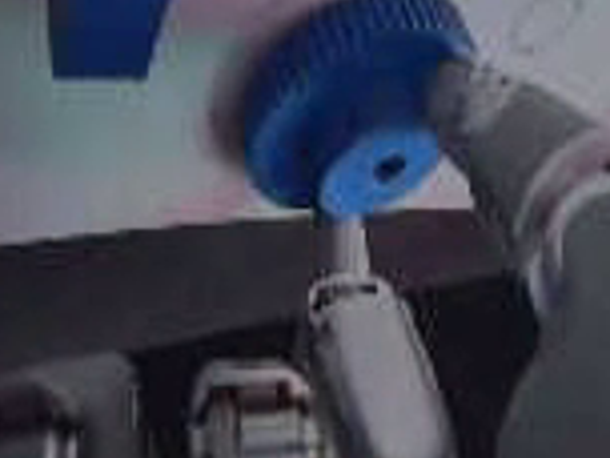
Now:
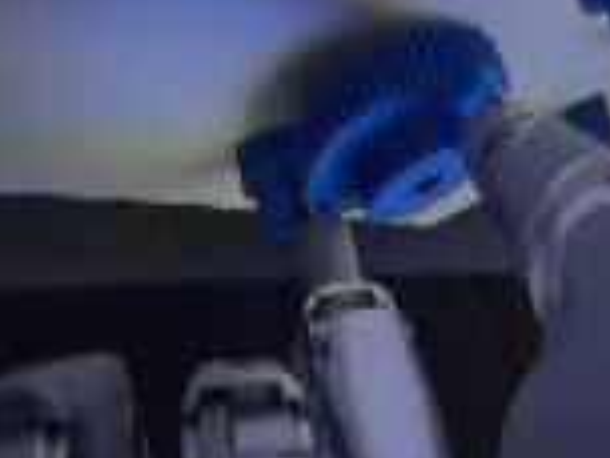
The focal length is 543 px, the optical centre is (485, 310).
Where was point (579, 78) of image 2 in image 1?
out of view
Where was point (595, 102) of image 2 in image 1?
out of view
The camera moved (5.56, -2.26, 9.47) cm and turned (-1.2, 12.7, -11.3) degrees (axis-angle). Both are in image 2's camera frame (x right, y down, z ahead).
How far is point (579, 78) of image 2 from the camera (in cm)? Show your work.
Same point in image 1: out of view, so can't triangulate
Depth by eye: about 18.3 cm
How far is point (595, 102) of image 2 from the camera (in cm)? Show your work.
Same point in image 1: out of view, so can't triangulate
Depth by eye: about 20.3 cm
